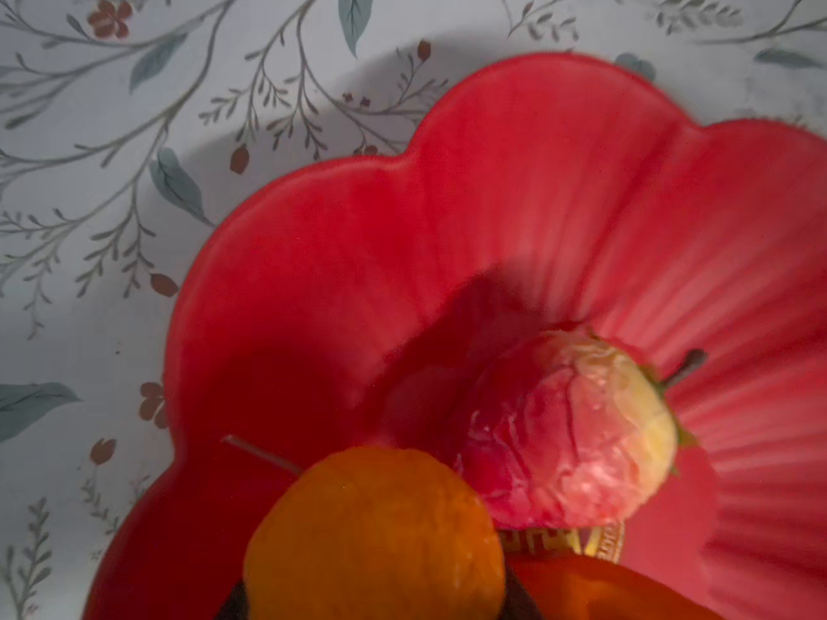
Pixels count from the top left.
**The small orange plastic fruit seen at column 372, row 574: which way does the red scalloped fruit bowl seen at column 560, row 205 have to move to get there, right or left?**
Left.

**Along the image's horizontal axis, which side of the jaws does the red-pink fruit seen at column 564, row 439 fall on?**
Right.

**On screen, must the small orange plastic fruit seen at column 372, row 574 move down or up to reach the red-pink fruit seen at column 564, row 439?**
Up.

